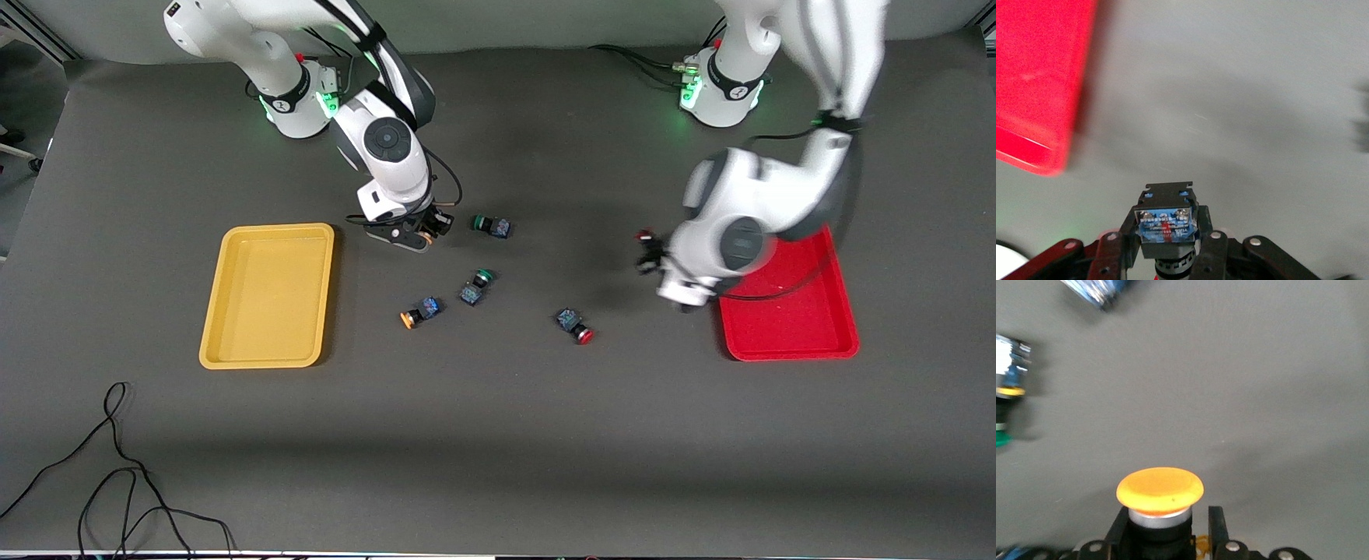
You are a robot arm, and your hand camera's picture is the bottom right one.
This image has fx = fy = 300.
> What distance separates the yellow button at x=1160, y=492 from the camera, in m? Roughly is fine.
0.13 m.
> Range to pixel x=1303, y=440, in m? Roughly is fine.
Its depth is about 0.24 m.
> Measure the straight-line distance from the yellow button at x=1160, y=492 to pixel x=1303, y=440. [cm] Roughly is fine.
Best guess: 16 cm.
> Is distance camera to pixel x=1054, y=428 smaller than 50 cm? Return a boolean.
True
